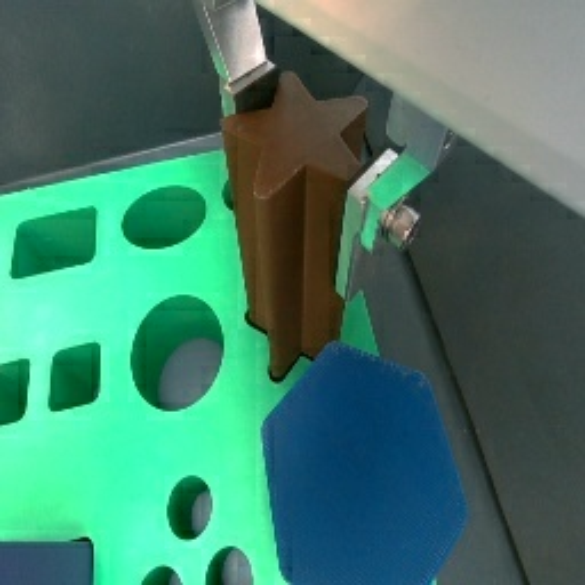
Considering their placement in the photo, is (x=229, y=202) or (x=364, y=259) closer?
(x=364, y=259)

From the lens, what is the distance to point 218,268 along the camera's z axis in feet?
0.732

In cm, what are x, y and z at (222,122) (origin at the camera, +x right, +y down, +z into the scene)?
(-2.2, -4.5, 12.5)

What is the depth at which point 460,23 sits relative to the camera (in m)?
0.067

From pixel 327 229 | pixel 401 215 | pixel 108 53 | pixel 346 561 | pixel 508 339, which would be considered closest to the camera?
pixel 346 561

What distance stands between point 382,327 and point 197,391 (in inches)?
5.37

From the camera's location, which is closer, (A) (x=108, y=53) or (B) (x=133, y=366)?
(B) (x=133, y=366)

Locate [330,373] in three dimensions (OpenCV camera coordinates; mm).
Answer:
(12, 16, 93)

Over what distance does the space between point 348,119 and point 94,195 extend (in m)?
0.196

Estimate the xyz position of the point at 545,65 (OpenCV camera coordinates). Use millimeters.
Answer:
(45, -29, 61)

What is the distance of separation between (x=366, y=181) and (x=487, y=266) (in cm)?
17.3

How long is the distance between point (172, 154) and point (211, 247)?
0.135 m

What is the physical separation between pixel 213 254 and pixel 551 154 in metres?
0.188

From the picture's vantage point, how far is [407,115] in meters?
0.098

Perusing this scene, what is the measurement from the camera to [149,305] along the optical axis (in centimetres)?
21.4

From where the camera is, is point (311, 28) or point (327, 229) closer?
point (311, 28)

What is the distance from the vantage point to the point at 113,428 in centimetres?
18.8

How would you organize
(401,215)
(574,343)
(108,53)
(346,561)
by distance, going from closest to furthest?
(346,561), (401,215), (574,343), (108,53)

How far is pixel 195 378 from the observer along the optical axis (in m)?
0.243

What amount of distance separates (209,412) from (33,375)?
102 millimetres

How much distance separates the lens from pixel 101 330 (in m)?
0.208

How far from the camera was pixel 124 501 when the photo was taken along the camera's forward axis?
0.576ft

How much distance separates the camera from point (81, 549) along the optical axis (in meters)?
0.160
